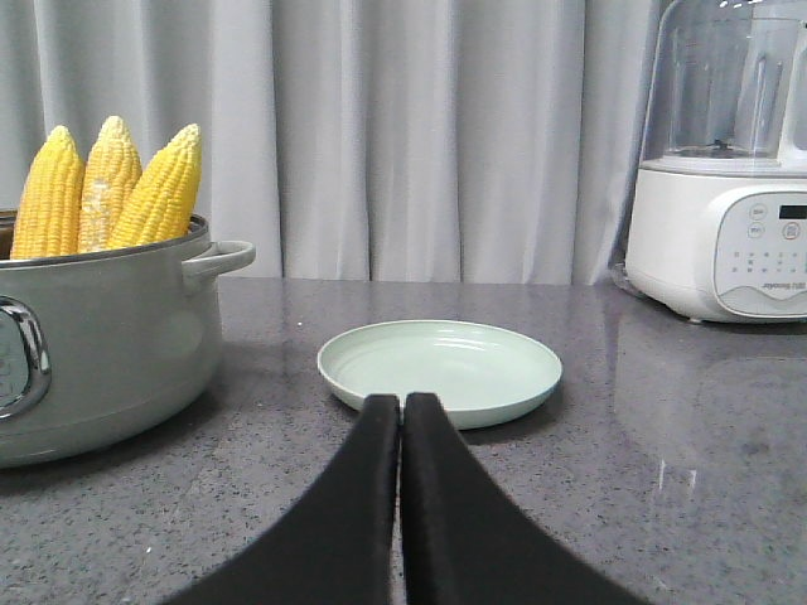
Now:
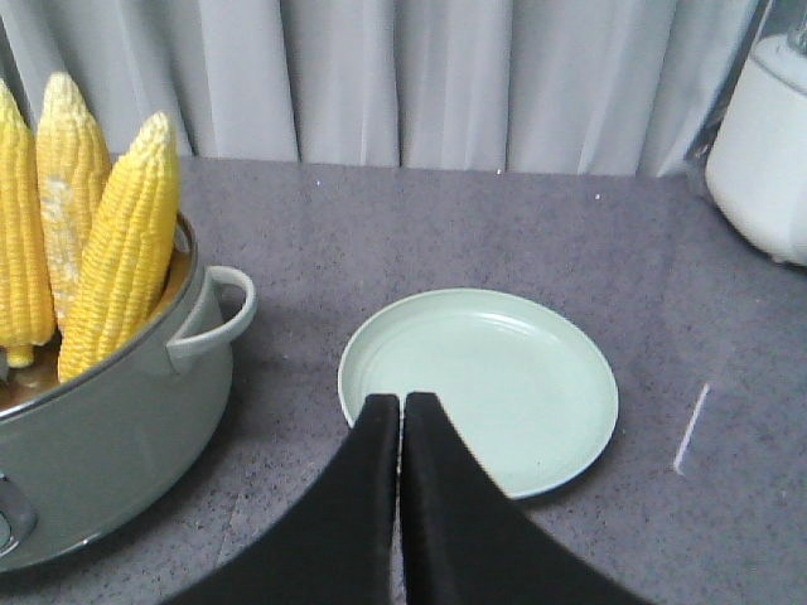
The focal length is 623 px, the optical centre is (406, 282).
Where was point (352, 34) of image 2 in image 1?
[332, 169]
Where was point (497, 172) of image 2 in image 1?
[454, 282]
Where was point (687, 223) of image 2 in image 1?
[617, 307]
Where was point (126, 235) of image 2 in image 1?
[157, 198]
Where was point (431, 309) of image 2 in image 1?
[400, 333]
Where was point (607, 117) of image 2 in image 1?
[540, 234]
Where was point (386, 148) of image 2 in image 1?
[358, 266]
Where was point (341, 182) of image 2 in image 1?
[318, 287]
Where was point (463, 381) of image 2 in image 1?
[429, 373]
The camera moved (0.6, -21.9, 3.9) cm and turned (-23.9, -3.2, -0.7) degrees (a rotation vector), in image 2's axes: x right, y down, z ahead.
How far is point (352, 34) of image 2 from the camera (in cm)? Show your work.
Same point in image 1: (332, 169)
Lens distortion: small
With the camera's turn undone = (332, 169) rotated by (23.9, 3.2, 0.7) degrees = (360, -140)
Disparity in y = -140 − 34 = -174 px
Pixels from centre = -140 − 282 = -422 px
Depth = (focal length × move down − pixels from centre × move ahead) ÷ disparity = (623 × (-21.9) − (-422) × 3.9) ÷ (-174) = (-13643.7 − (-1645.8)) ÷ (-174) = -11997.9 ÷ (-174) = 69.0 cm
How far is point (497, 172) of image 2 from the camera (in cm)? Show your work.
Same point in image 1: (454, 282)
Lens distortion: small
With the camera's turn undone = (454, 282) rotated by (23.9, 3.2, 0.7) degrees = (498, 6)
Disparity in y = 6 − 172 = -166 px
Pixels from centre = 6 − 282 = -276 px
Depth = (focal length × move down − pixels from centre × move ahead) ÷ disparity = (623 × (-21.9) − (-276) × 3.9) ÷ (-166) = (-13643.7 − (-1076.4)) ÷ (-166) = -12567.3 ÷ (-166) = 75.7 cm
